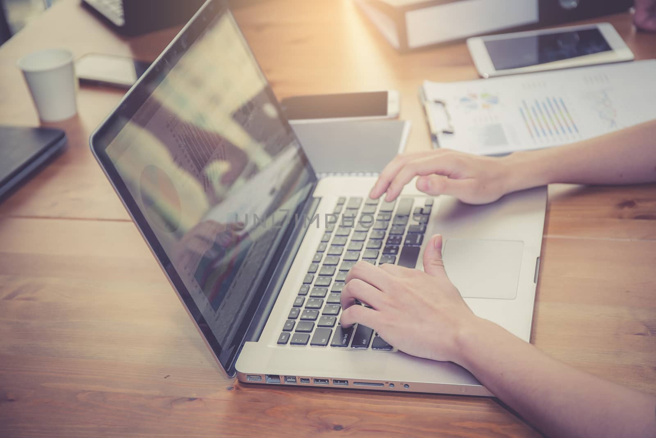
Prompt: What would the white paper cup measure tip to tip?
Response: 9.1 centimeters or so.

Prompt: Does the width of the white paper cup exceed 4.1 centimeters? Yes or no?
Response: yes

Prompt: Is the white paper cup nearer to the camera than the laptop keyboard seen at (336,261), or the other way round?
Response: The closer one is the laptop keyboard.

